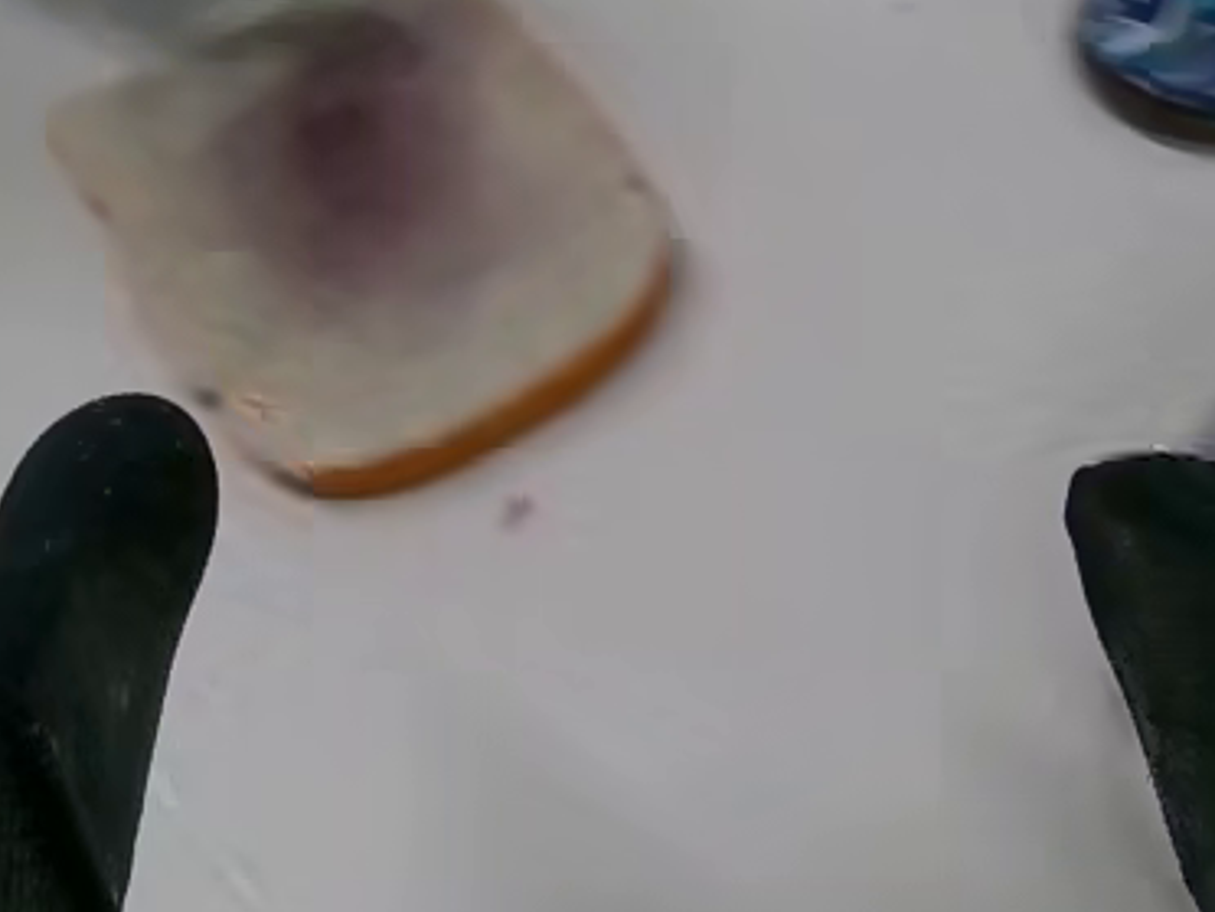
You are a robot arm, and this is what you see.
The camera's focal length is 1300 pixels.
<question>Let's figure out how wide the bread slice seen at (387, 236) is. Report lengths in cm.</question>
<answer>Roughly 10.2 cm.</answer>
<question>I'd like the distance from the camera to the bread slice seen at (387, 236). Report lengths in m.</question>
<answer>Roughly 0.258 m.</answer>
